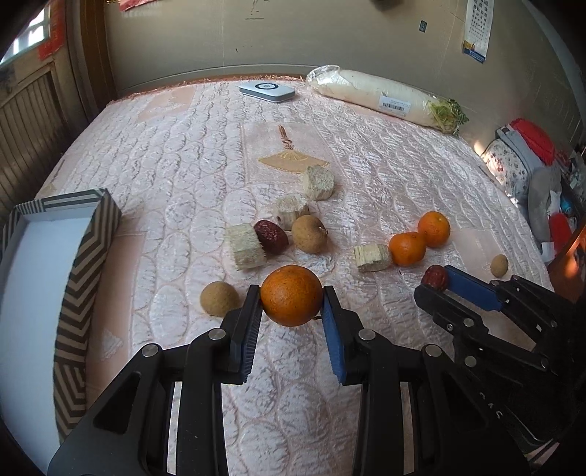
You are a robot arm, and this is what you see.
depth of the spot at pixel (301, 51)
51 cm.

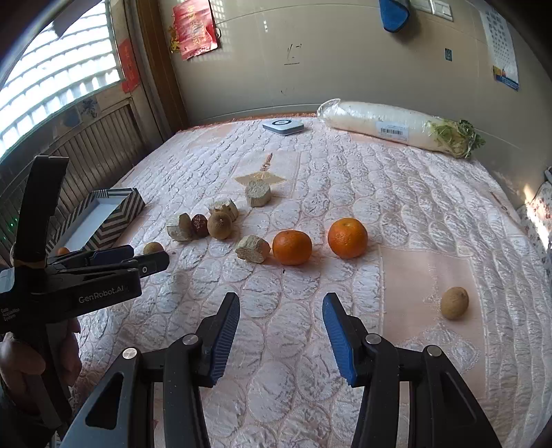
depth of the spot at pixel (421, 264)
16 cm.

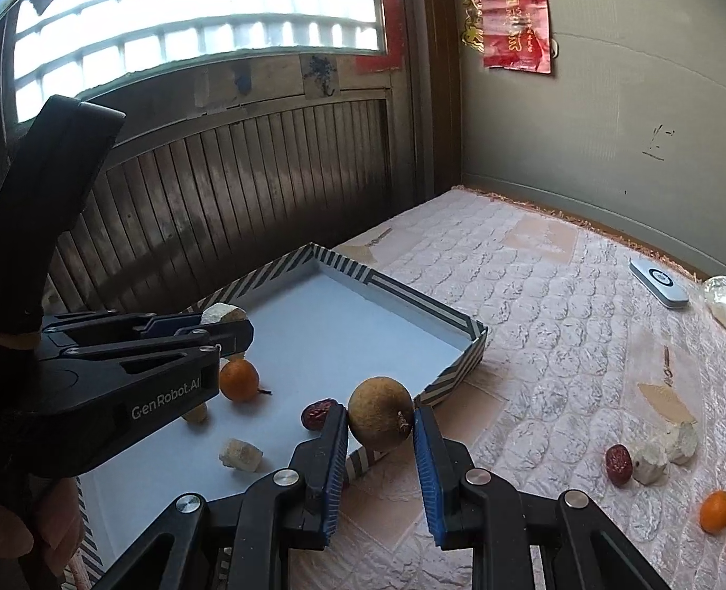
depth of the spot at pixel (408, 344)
27 cm.

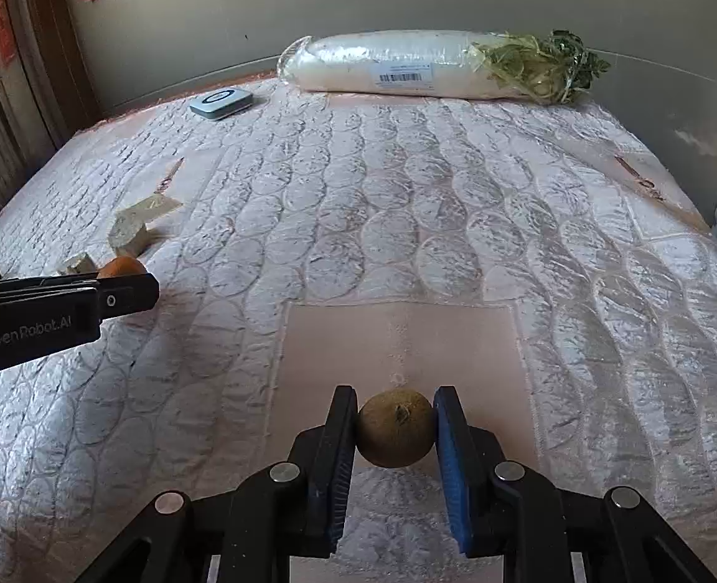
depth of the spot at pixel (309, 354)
16 cm.

